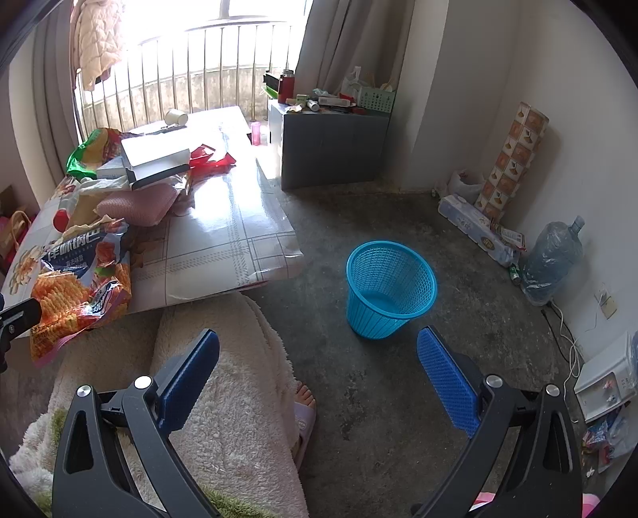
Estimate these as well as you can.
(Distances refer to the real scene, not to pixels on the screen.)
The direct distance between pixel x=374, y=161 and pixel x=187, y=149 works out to 119.9 cm.
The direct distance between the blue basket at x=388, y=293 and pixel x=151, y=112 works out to 254.6 cm.
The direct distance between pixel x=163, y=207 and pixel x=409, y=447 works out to 77.8 cm.
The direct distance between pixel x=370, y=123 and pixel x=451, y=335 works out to 104.2 cm.
